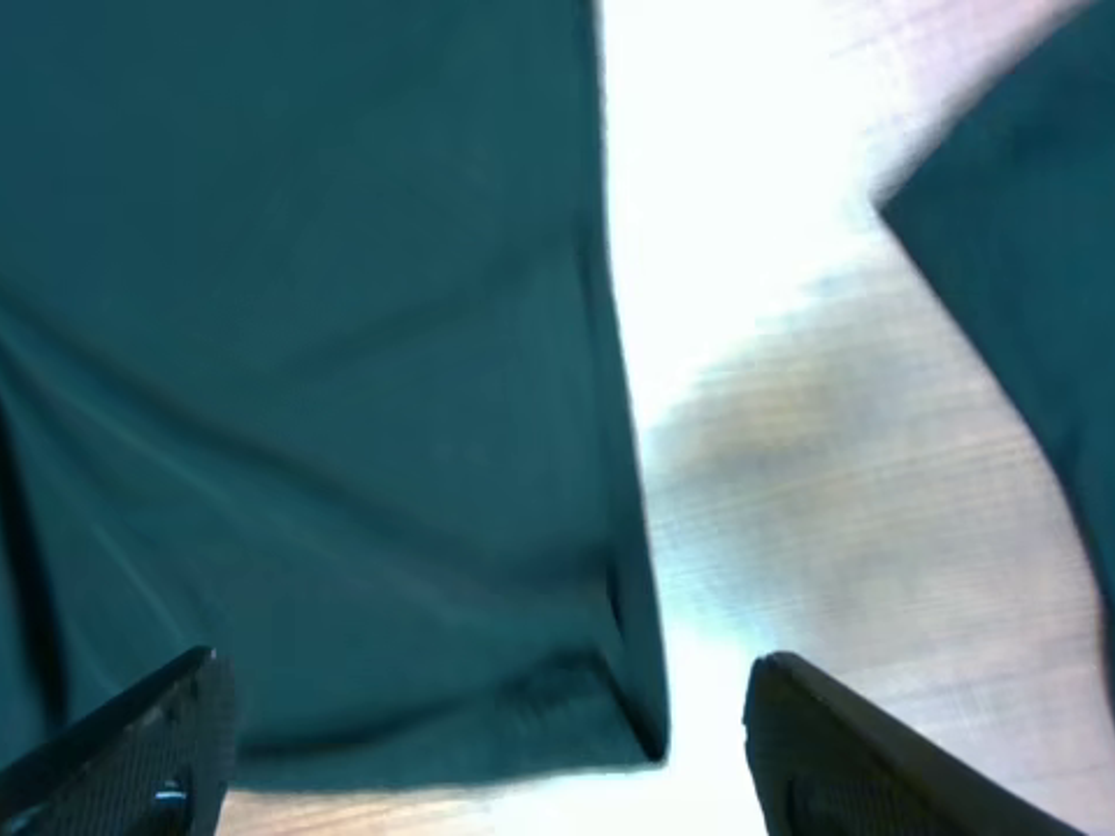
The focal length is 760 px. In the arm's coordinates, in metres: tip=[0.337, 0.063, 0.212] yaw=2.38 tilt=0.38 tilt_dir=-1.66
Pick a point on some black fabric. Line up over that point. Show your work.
Black fabric: at (1044, 217)
Where the gripper would land: (622, 427)
Offset right in the image ≈ 0.141 m
Offset up in the image ≈ 0.081 m
Image right, in the arm's axes = (cos(yaw), sin(yaw)) = (cos(2.38), sin(2.38)) = (-0.724, 0.690)
Image up, in the arm's axes = (-sin(yaw), cos(yaw)) = (-0.690, -0.724)
Move = offset right × image right + offset up × image up = 0.141 × (-0.724, 0.690) + 0.081 × (-0.690, -0.724) = (-0.158, 0.039) m
New position = tip + move = (0.337, 0.063) + (-0.158, 0.039) = (0.179, 0.102) m
Length of the move = √((-0.158)² + 0.039²) = 0.163 m
Lined up to begin with (within 0.02 m)? 0.163 ≥ 0.02, so no
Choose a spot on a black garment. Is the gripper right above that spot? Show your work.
Black garment: at (186, 372)
Where the gripper would land: (622, 427)
Offset right in the image ≈ -0.208 m
Offset up in the image ≈ 0.018 m
Image right, in the arm's axes = (cos(yaw), sin(yaw)) = (cos(2.38), sin(2.38)) = (-0.724, 0.690)
Image up, in the arm's axes = (-sin(yaw), cos(yaw)) = (-0.690, -0.724)
Move = offset right × image right + offset up × image up = -0.208 × (-0.724, 0.690) + 0.018 × (-0.690, -0.724) = (0.138, -0.157) m
New position = tip + move = (0.337, 0.063) + (0.138, -0.157) = (0.475, -0.094) m
Length of the move = √(0.138² + (-0.157)²) = 0.209 m
Lined up (within 0.02 m)? 0.209 ≥ 0.02, so no
